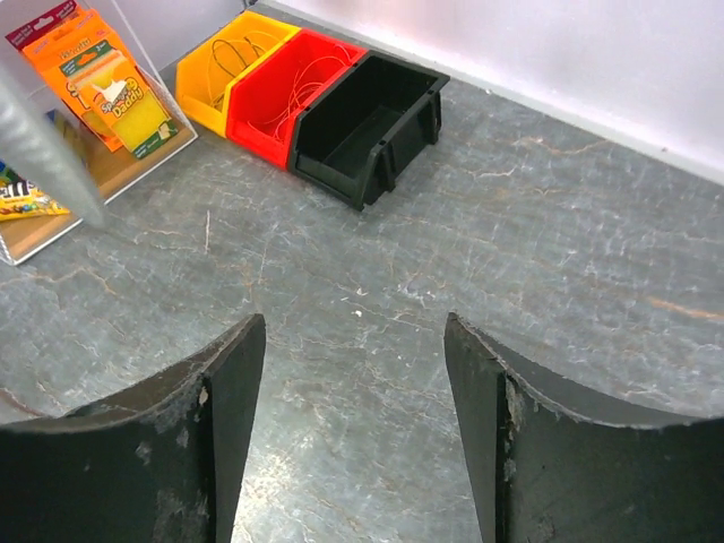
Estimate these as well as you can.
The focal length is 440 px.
1. Estimate the distance from the camera to pixel [94, 88]. Reply in plain English.
About 0.541m.
2. Estimate the distance from the camera to pixel [373, 368]. Reply in plain English.
About 0.423m.
3. Estimate the distance from the camera to pixel [464, 17]. Reply in plain English.
About 0.581m.
4. Estimate the distance from the camera to pixel [373, 200]. Reply in plain English.
About 0.523m.
5. Estimate the distance from the camera to pixel [175, 249]. Reply in plain English.
About 0.546m.
6. Estimate the distance from the camera to pixel [608, 503]. Reply in plain English.
About 0.059m.
7. How far does pixel [645, 391] lie from the point of view of this shot? Reply in plain English.
Its depth is about 0.370m.
